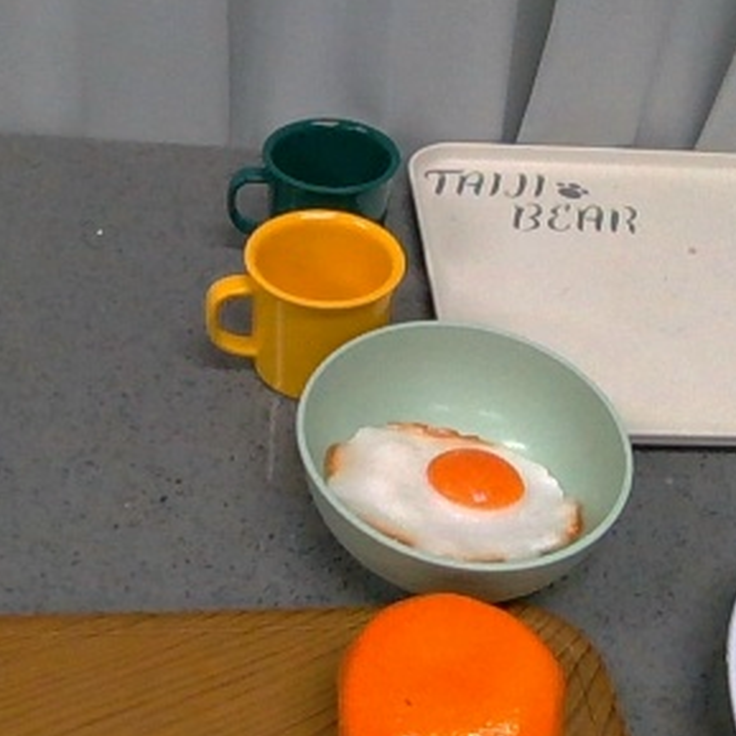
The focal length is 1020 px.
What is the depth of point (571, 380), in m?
0.44
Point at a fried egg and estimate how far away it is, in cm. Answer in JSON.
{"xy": [449, 492], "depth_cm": 42.1}
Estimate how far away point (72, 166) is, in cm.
68.0
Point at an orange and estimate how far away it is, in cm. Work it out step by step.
Pixel: (449, 683)
Endpoints: (339, 711), (561, 711)
Size in the image = 561 − 339 = 222 px
Actual size ≈ 6.6 cm
Distance = focal length × actual size ÷ size in the image = 1020 × 6.6 ÷ 222 = 30.3 cm
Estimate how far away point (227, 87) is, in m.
0.68
